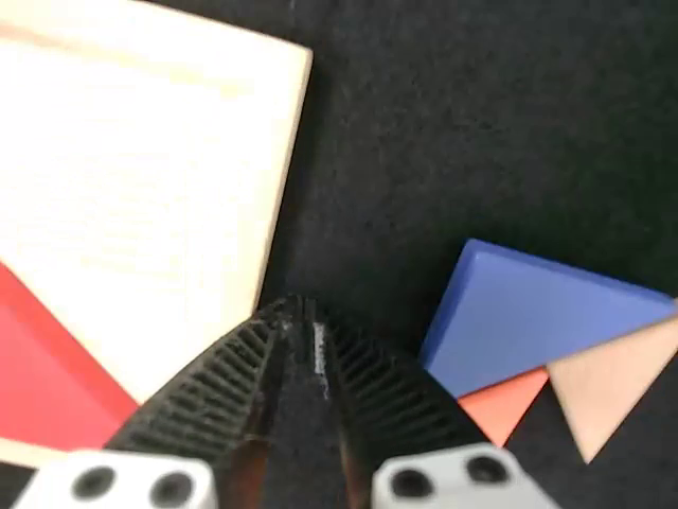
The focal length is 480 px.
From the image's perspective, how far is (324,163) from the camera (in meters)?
0.102

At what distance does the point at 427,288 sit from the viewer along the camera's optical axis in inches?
4.46

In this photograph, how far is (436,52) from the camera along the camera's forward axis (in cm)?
9.3

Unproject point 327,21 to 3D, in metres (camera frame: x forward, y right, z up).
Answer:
(0.091, -0.001, 0.043)

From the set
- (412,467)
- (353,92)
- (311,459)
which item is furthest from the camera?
(311,459)

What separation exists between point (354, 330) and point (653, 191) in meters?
0.071

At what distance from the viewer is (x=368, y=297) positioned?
11.5cm

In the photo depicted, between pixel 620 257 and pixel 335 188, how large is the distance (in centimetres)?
6.6

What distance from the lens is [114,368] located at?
0.409 feet

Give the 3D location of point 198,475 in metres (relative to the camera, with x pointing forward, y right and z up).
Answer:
(0.074, -0.020, -0.035)

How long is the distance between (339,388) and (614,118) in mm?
78

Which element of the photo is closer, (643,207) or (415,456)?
(415,456)

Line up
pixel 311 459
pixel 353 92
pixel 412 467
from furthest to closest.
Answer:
pixel 311 459 > pixel 353 92 > pixel 412 467

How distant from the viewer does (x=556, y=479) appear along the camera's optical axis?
5.40 inches

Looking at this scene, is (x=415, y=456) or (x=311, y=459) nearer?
(x=415, y=456)

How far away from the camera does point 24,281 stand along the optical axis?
114 millimetres

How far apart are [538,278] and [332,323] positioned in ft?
0.154

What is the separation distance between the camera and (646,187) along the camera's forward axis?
10.3cm

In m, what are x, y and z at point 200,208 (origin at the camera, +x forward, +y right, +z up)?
(0.105, -0.029, 0.008)

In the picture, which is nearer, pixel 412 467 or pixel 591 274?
pixel 412 467

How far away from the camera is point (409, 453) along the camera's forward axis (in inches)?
3.19

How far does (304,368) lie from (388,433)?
0.042m

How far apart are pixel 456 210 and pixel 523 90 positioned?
0.089 feet
